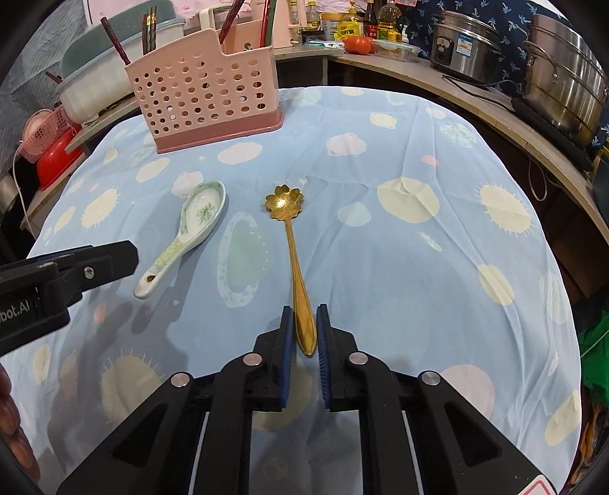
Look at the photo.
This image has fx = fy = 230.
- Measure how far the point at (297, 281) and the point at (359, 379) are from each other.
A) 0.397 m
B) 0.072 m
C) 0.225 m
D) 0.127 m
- B)
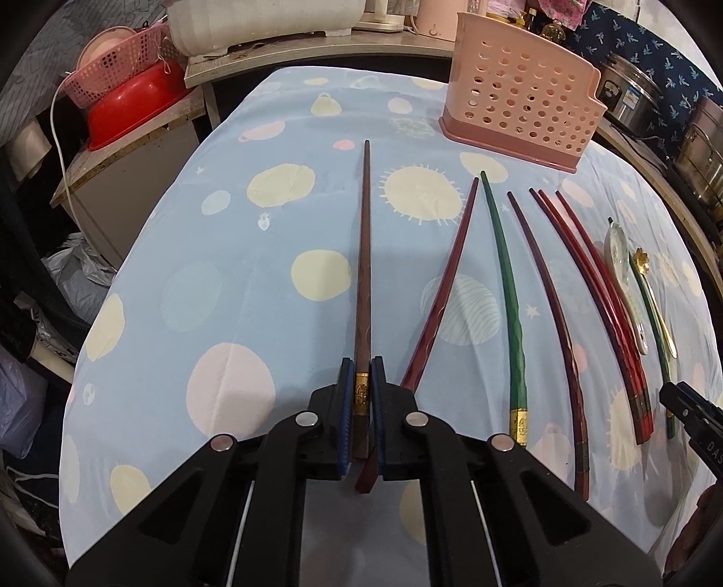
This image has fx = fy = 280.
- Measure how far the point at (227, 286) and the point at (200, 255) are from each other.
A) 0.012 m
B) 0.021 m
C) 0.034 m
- C)
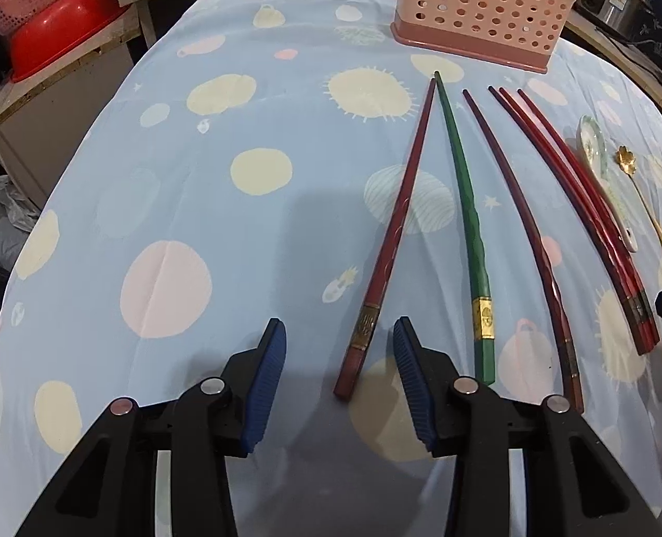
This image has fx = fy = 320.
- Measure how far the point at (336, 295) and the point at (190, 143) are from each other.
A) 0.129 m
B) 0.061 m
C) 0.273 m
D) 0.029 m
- A)
